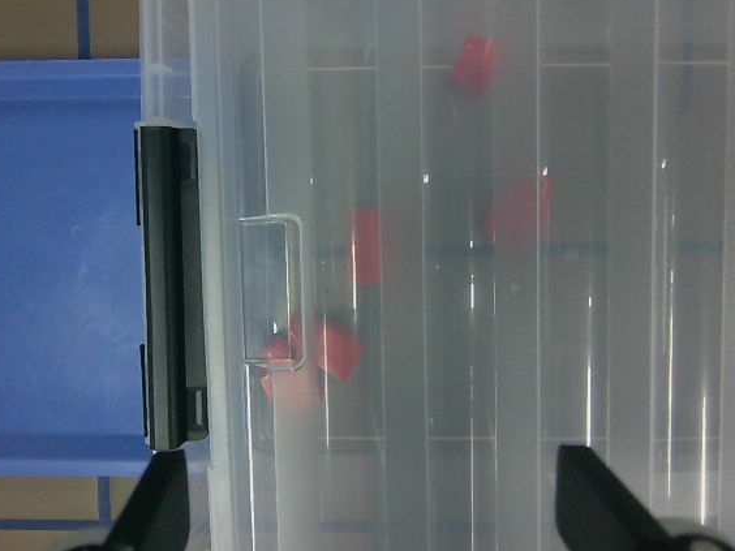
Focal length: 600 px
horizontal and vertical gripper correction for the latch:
Left by 97 mm; up by 18 mm.
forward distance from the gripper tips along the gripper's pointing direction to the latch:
170 mm.
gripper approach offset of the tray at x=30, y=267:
345 mm.
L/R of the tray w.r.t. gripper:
Left.
